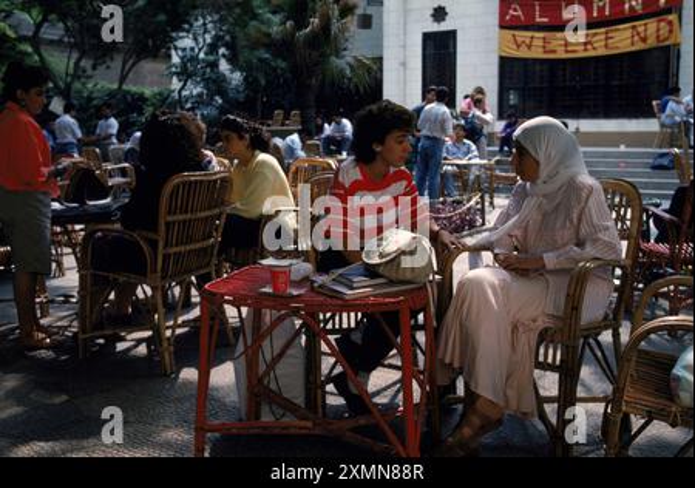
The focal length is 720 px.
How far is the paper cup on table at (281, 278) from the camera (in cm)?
249.8
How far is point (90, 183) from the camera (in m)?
4.492
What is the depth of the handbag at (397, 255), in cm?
256.5
